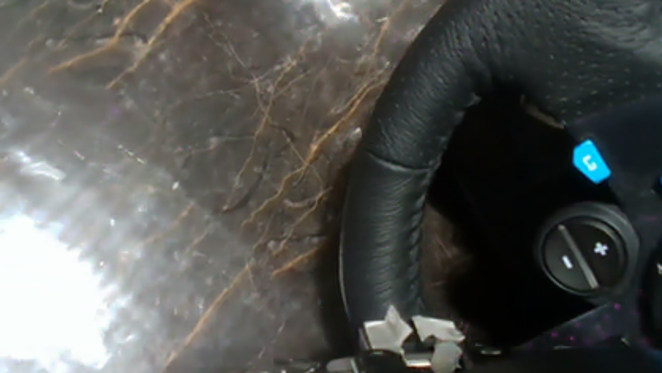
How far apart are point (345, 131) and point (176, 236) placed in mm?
105

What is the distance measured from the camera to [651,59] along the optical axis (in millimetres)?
223

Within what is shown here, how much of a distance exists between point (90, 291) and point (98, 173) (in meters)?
0.056

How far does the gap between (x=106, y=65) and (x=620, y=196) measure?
0.785ft

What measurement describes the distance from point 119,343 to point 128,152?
91 mm

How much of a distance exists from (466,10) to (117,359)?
0.706ft

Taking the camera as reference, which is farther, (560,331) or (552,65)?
(560,331)

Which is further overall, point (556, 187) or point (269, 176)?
point (269, 176)

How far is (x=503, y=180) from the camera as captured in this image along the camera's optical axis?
30.7cm

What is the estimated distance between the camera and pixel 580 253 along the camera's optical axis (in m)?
0.248

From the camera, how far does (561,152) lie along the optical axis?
25.2 cm

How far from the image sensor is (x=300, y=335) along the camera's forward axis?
1.148 ft

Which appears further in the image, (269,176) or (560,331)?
(269,176)

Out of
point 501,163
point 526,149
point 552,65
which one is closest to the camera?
point 552,65

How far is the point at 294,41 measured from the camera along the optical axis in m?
0.381

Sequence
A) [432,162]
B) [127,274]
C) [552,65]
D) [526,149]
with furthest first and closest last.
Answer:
[127,274] > [526,149] > [432,162] > [552,65]

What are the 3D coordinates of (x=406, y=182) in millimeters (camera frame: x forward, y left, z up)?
(254, -27, 1)

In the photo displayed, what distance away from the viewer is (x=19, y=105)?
0.331 m

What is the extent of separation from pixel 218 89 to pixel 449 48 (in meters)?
0.160

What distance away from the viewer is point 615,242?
24.2 cm

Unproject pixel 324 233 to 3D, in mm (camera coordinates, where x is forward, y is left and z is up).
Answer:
(364, 3, -24)

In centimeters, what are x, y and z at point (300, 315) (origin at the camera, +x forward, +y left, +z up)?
(35.2, 1.5, -6.3)

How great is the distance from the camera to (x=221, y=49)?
1.206ft
